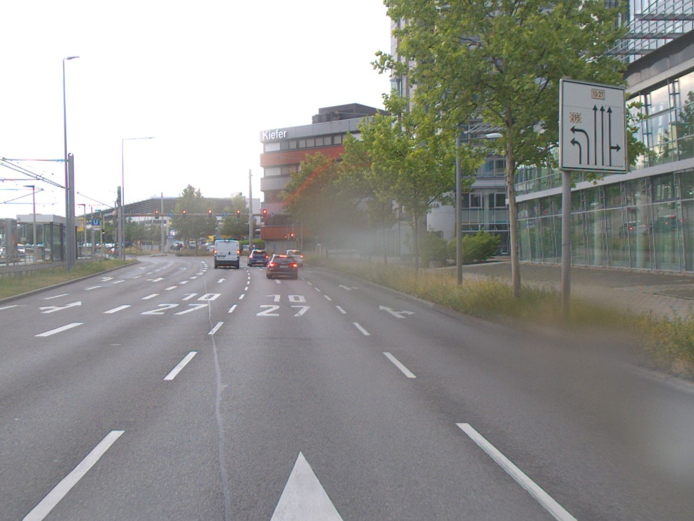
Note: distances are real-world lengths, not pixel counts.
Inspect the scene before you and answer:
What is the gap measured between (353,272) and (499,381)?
4231 centimetres

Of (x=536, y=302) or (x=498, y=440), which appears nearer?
(x=498, y=440)

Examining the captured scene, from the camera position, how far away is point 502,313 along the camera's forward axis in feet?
62.4

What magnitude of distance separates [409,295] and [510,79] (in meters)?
13.8

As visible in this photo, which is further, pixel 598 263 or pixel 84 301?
pixel 598 263

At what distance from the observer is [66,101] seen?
42305mm

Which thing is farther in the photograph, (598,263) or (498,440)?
(598,263)

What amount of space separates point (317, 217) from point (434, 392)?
6290 cm

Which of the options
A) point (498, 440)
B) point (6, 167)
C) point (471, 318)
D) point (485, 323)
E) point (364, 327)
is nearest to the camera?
point (498, 440)

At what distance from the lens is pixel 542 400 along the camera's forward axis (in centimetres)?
901

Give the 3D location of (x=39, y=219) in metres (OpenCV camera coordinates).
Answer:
(-18.27, -2.31, 46.14)

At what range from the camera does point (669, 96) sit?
32.5 m

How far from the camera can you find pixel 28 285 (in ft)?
105

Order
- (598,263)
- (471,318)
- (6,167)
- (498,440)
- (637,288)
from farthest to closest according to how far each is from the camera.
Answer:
(6,167)
(598,263)
(637,288)
(471,318)
(498,440)

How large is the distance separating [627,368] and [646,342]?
0.99 metres

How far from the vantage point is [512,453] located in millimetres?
6506

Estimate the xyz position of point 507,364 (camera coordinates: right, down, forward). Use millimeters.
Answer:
(2457, 1527, 12201)

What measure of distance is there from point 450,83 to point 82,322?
10044mm

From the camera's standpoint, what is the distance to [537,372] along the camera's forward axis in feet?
37.5

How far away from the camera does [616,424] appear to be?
7697 mm

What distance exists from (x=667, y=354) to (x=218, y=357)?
259 inches

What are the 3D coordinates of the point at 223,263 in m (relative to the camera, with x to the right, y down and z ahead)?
(-9.92, 0.20, 63.20)

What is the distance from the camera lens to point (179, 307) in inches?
925
